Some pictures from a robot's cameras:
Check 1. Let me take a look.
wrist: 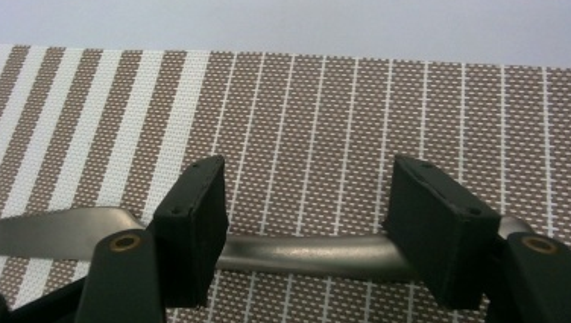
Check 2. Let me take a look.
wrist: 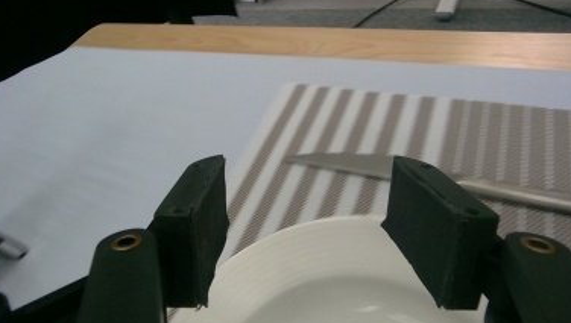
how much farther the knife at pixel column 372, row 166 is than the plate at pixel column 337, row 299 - 6.3 centimetres.
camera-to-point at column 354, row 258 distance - 17.7 centimetres.
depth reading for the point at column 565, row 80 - 24.9 centimetres.
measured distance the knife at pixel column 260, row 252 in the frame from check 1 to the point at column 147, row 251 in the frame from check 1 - 5.3 centimetres.
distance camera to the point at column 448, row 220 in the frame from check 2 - 7.2 centimetres.
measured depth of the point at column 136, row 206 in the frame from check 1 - 12.9 centimetres.
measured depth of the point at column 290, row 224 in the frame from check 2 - 23.1 centimetres.
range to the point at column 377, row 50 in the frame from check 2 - 35.9 centimetres.
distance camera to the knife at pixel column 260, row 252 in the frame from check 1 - 11.1 centimetres.
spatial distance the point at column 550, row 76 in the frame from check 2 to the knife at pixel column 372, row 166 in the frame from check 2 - 15.6 centimetres.
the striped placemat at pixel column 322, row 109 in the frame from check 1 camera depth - 12.7 centimetres.
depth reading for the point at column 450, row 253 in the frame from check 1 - 6.9 centimetres.
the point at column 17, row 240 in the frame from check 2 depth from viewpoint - 28.7 centimetres.
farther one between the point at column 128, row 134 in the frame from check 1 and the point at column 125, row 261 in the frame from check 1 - The point at column 128, row 134 in the frame from check 1.
